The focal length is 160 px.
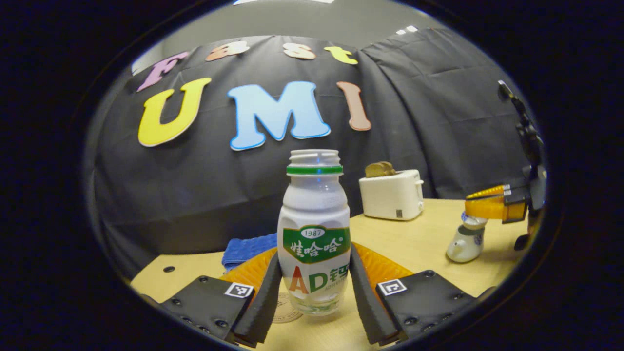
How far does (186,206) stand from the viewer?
1.314ft

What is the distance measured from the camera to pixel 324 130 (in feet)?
1.818

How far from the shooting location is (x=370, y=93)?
2.140ft

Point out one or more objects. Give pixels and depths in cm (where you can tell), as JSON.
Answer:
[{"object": "worktop", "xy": [429, 244], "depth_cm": 22.2}, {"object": "white toaster", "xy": [391, 195], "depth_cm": 40.5}, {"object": "teapot", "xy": [463, 244]}, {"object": "folded blue cloth", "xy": [246, 249], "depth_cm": 37.3}, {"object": "round coaster", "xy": [286, 308]}]

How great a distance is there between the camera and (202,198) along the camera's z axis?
42.2 centimetres

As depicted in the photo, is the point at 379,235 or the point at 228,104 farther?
the point at 228,104

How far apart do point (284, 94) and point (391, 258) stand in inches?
25.86

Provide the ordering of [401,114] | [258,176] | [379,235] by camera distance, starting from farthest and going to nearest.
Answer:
[401,114], [258,176], [379,235]

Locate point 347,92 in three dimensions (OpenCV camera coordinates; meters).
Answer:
(0.167, -0.449, 0.603)

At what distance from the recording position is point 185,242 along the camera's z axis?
38.5 cm

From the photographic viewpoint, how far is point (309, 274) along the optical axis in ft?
0.281

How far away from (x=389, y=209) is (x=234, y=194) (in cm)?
48.4

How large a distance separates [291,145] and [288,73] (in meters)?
0.385

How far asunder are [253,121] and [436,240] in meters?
0.643

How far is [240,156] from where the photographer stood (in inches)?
18.32

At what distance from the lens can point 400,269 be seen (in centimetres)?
7.4

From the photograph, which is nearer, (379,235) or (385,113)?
(379,235)

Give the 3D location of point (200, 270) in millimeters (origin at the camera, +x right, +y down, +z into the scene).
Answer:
(-306, 289, 271)
